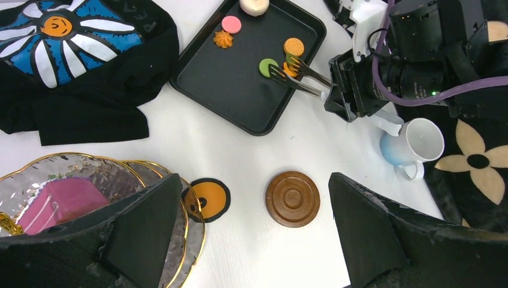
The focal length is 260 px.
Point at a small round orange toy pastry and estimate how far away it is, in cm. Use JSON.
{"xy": [293, 44], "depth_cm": 59.9}
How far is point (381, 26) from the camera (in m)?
0.329
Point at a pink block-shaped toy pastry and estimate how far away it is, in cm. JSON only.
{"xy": [69, 197], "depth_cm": 20.6}
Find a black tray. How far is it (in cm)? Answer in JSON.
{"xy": [217, 77], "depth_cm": 55.1}
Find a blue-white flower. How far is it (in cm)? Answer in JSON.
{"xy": [62, 38], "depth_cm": 41.5}
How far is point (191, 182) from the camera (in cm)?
48.6
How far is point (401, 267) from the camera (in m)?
0.075
